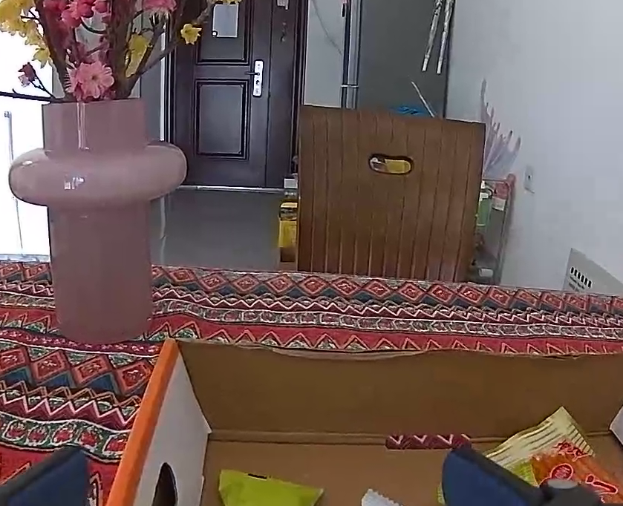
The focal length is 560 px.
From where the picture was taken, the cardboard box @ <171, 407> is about 10.3in away.
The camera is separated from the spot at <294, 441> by 12.9in.
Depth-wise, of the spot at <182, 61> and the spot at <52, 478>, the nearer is the spot at <52, 478>.
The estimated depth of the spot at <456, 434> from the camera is 13.4in.
